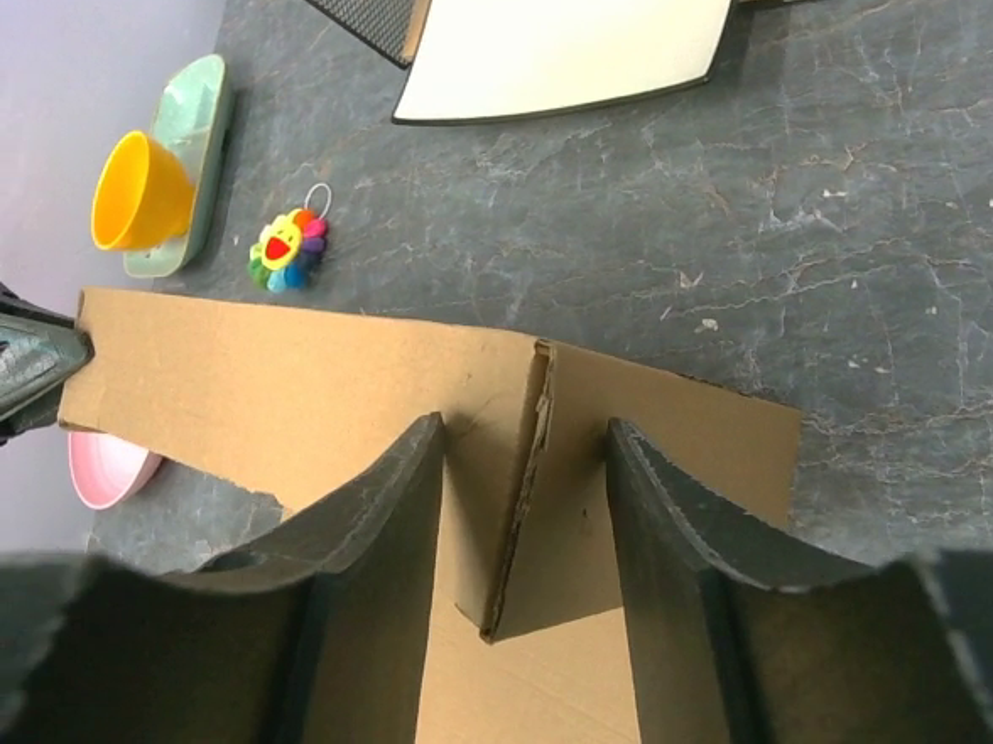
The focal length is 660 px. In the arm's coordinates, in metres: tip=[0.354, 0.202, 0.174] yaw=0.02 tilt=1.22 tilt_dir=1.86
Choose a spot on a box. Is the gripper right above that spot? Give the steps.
Box: pixel (276, 398)
Where the gripper would land: (528, 432)
Gap right in the image ≈ -0.083 m
Gap up in the image ≈ 0.015 m
Image right, in the arm's axes = (cos(yaw), sin(yaw)) = (cos(0.02), sin(0.02)) = (1.000, 0.020)
Image up, in the arm's axes = (-sin(yaw), cos(yaw)) = (-0.020, 1.000)
Move = gap right × image right + gap up × image up = -0.083 × (1.000, 0.020) + 0.015 × (-0.020, 1.000) = (-0.083, 0.013) m
Target = tip + move = (0.354, 0.202) + (-0.083, 0.013) = (0.271, 0.215) m
Distance to move = √((-0.083)² + 0.013²) = 0.084 m
Lined up (within 0.02 m)? 0.084 ≥ 0.02, so no
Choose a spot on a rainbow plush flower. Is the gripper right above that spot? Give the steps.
Rainbow plush flower: pixel (291, 247)
Where the gripper would land: (528, 432)
Gap right in the image ≈ -0.324 m
Gap up in the image ≈ 0.180 m
Image right, in the arm's axes = (cos(yaw), sin(yaw)) = (cos(0.02), sin(0.02)) = (1.000, 0.020)
Image up, in the arm's axes = (-sin(yaw), cos(yaw)) = (-0.020, 1.000)
Move = gap right × image right + gap up × image up = -0.324 × (1.000, 0.020) + 0.180 × (-0.020, 1.000) = (-0.328, 0.174) m
Target = tip + move = (0.354, 0.202) + (-0.328, 0.174) = (0.026, 0.376) m
Distance to move = √((-0.328)² + 0.174²) = 0.371 m
Lined up (within 0.02 m)? 0.371 ≥ 0.02, so no
